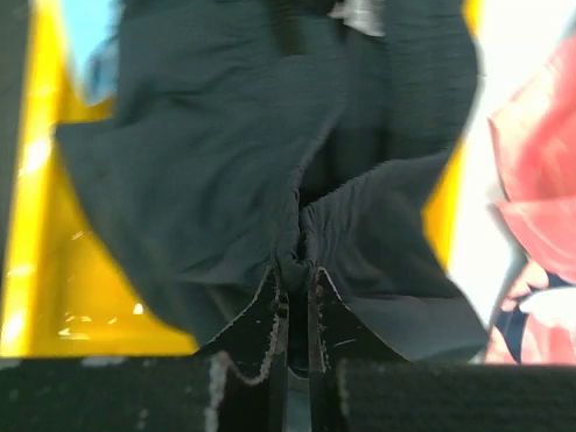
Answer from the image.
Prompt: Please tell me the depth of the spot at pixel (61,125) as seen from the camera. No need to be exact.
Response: approx. 0.21 m

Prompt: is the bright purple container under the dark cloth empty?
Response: it's yellow, and has cloth in it

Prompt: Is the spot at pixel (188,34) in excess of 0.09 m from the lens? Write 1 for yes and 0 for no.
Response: 1

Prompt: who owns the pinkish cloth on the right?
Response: can't tell from the photo

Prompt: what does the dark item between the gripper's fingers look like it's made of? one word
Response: fabric

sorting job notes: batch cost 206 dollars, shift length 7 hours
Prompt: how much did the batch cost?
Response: 206 dollars

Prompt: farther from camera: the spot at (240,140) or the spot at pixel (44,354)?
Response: the spot at pixel (44,354)

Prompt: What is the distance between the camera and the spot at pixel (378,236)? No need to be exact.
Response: approx. 0.20 m

